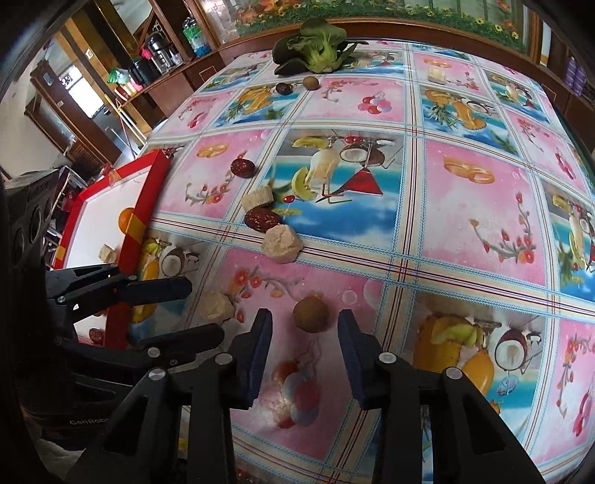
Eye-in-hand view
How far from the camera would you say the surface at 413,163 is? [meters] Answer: 0.173 meters
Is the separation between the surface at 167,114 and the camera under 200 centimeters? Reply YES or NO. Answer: YES
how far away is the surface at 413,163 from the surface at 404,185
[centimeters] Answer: 2.9 centimeters
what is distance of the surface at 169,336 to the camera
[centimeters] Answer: 10.4 centimeters
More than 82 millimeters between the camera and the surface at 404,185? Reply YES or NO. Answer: YES
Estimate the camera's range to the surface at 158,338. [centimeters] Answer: 9.9 centimeters
